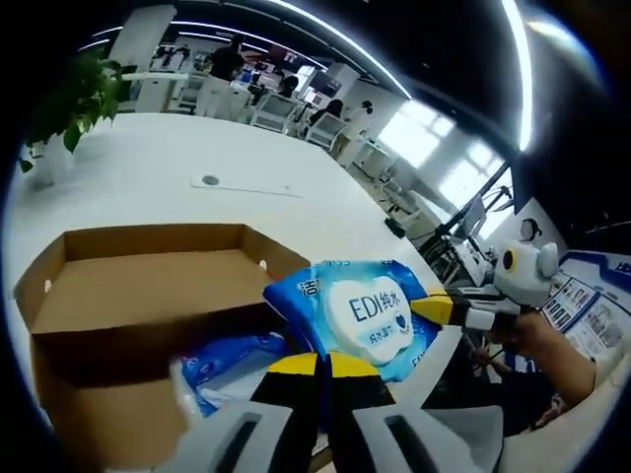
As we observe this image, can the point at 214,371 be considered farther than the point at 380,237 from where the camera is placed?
No

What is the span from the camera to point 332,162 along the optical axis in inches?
39.17

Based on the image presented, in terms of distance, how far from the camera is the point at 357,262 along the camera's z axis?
0.181 m

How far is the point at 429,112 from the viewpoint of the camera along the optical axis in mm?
3452

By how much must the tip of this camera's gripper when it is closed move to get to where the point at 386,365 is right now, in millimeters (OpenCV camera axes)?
(50, 33, 17)

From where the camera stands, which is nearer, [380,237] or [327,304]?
[327,304]

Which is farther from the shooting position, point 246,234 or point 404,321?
point 246,234

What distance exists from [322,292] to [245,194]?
377 mm

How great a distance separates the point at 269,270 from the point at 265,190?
11.99 inches

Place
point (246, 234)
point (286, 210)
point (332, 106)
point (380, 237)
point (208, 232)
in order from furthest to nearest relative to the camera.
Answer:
point (332, 106)
point (380, 237)
point (286, 210)
point (246, 234)
point (208, 232)

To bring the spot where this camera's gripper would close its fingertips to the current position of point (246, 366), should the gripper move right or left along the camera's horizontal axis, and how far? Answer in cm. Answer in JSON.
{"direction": "left", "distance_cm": 7.0}

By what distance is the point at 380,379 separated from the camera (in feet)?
0.258

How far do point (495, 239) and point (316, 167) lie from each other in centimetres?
392.3

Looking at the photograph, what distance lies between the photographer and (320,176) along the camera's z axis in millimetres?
740

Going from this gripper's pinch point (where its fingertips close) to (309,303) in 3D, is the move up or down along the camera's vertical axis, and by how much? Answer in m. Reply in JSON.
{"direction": "up", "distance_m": 0.023}

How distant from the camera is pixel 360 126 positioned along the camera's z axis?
9.479ft

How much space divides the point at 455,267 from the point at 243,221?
189.9cm

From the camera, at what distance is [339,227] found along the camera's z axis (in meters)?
0.545

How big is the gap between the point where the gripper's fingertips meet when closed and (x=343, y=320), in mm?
18

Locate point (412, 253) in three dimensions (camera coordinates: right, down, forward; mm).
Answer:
(321, -13, 719)

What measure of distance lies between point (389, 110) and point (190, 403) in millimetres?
5715

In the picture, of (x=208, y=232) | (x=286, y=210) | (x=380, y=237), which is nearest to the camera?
(x=208, y=232)

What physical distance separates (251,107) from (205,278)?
106.00 inches

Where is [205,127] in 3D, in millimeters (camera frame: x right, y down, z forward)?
(-446, -484, 566)

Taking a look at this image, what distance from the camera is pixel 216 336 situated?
166 mm

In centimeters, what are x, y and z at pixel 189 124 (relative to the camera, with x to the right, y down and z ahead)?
(-50.4, -49.4, 53.0)

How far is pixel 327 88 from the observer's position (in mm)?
2601
